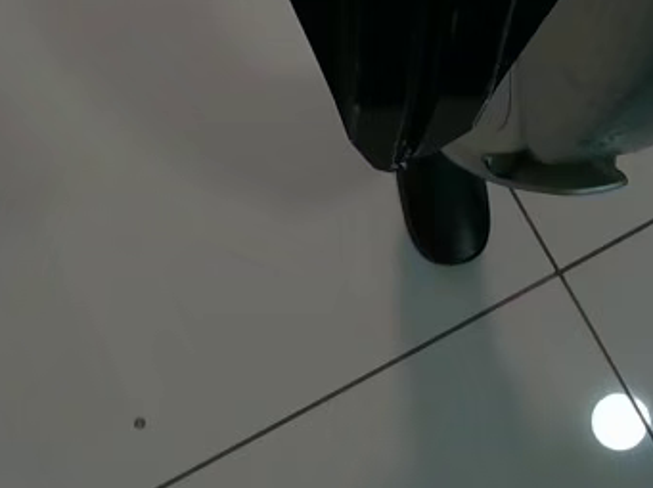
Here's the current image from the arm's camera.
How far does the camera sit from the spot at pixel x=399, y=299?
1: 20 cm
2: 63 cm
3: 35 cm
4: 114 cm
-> 2
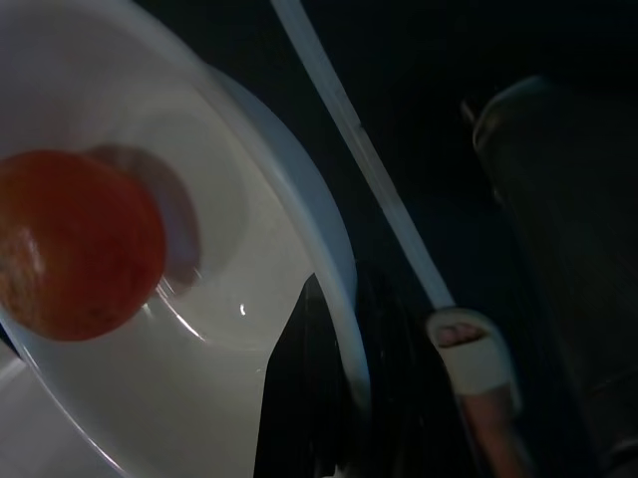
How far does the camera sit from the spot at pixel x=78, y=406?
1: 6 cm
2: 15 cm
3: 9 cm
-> 2
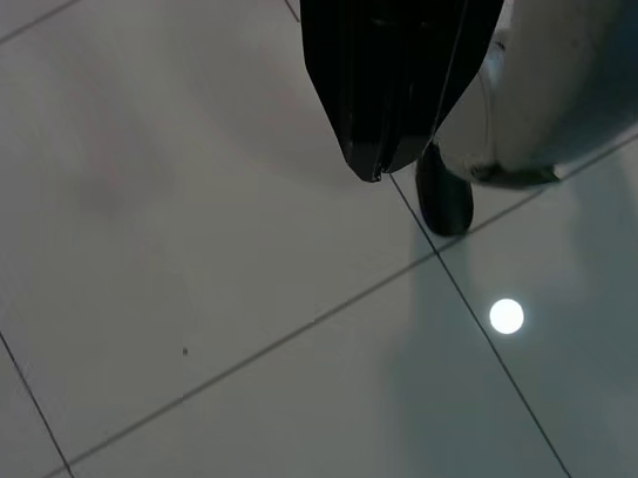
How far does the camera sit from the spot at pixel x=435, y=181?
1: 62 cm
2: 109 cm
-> 1
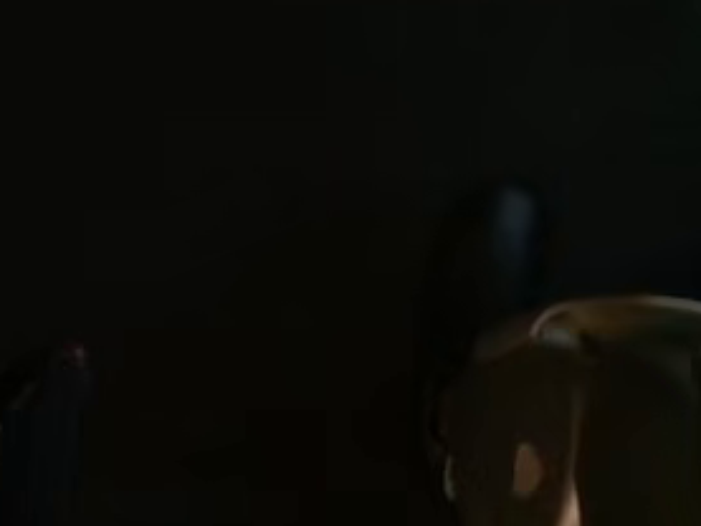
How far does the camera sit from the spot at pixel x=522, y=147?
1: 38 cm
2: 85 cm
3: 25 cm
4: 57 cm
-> 4
